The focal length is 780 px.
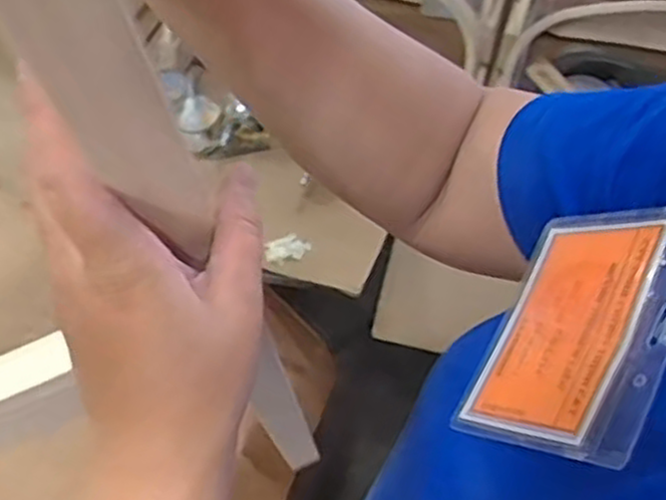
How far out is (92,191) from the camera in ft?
0.83

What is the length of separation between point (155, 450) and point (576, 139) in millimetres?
224

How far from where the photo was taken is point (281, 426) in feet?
2.59

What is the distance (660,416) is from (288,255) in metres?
0.83

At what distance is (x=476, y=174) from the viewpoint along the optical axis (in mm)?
391

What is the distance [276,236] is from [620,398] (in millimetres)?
823

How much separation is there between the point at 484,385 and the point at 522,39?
867 mm

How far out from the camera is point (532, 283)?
1.055 feet

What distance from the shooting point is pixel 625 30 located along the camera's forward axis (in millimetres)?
1236

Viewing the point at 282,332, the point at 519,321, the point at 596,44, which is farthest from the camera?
the point at 596,44

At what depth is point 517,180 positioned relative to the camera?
363 millimetres

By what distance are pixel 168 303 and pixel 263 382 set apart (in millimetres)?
533

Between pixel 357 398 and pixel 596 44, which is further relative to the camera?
pixel 357 398

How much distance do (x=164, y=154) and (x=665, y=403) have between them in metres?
0.18

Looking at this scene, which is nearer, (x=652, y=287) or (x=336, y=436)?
(x=652, y=287)

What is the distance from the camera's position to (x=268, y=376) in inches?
31.09

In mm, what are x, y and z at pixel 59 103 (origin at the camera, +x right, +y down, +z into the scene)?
(-75, -40, 218)

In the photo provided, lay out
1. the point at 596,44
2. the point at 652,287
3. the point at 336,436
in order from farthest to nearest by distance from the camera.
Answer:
the point at 336,436
the point at 596,44
the point at 652,287

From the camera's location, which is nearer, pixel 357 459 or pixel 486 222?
pixel 486 222

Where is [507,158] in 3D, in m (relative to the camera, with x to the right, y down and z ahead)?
(0.084, -0.044, 0.375)

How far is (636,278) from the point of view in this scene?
27.5 cm

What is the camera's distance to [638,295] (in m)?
0.27

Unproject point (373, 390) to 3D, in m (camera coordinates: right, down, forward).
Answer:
(0.084, 0.288, 1.606)
